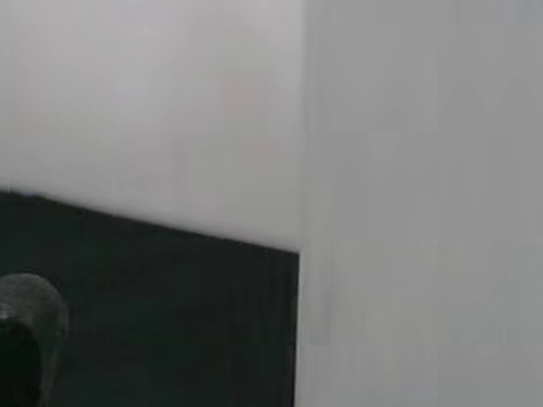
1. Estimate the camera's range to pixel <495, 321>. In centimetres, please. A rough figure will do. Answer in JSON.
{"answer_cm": 6}
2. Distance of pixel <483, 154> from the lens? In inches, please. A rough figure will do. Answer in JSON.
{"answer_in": 2}
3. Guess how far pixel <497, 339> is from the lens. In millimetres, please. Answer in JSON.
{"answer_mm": 62}
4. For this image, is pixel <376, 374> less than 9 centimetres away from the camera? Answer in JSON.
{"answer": true}
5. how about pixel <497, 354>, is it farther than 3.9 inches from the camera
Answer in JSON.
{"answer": false}
